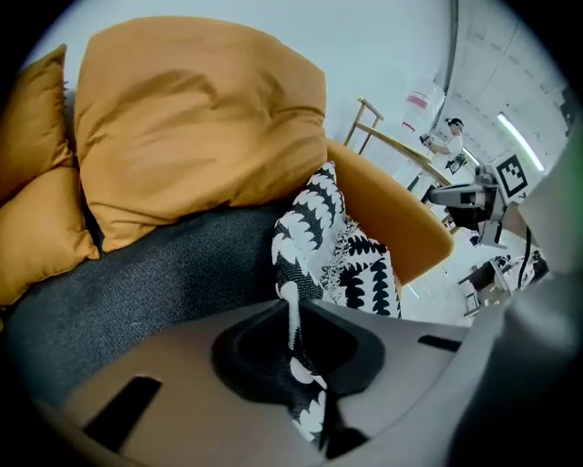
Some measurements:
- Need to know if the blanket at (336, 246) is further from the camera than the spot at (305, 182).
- no
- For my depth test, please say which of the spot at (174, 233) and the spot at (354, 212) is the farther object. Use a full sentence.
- Between the spot at (174, 233) and the spot at (354, 212), the more distant from the lens is the spot at (354, 212).
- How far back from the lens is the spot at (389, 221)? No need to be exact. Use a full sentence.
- The depth of the spot at (389, 221) is 331 millimeters.
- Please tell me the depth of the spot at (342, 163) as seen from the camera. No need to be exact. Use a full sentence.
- From the viewpoint of this photo, the spot at (342, 163) is 375 millimeters away.
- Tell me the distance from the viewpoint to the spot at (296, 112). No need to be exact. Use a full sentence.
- The camera depth at the spot at (296, 112) is 225 millimeters.
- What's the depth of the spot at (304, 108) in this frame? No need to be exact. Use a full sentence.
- The estimated depth of the spot at (304, 108) from the camera is 232 millimeters.
